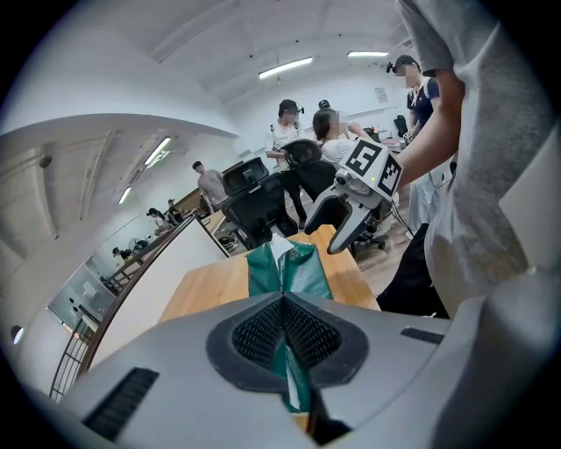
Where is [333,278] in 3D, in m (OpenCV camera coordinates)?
(0.168, 0.167, 0.383)

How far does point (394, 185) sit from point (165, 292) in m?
1.126

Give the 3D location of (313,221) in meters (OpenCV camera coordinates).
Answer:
(0.068, -0.008, 0.267)

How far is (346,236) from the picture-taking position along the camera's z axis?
0.652ft

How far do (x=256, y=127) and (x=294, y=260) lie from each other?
4572 millimetres

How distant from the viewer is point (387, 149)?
0.137 metres

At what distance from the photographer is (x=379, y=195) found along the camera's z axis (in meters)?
0.171

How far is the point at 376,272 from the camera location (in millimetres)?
999

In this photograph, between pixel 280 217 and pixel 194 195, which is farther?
pixel 194 195

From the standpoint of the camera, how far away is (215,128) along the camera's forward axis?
216.6 centimetres

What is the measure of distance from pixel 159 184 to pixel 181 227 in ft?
16.625

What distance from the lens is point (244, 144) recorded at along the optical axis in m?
3.723

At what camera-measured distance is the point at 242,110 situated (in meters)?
3.179

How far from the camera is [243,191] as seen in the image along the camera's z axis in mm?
859

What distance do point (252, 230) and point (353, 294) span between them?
2.938 feet

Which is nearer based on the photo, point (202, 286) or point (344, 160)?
point (344, 160)

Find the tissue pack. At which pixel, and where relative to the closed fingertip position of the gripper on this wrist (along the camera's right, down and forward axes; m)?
(287, 268), offset (0.000, -0.009, 0.021)

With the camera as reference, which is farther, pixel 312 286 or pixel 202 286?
pixel 202 286
